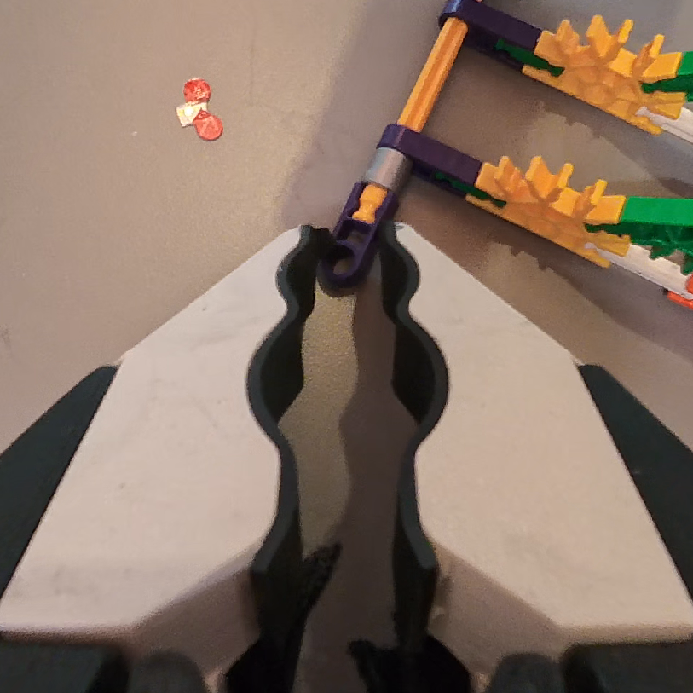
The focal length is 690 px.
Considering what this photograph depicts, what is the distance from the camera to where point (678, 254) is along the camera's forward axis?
0.164 m

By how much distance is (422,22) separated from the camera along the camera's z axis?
0.166 m

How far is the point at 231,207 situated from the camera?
0.155 meters

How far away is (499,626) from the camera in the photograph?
0.221 feet

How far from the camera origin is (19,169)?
0.490ft

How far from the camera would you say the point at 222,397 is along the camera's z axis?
0.090 m

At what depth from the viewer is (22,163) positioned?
150 millimetres

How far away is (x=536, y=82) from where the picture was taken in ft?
0.551
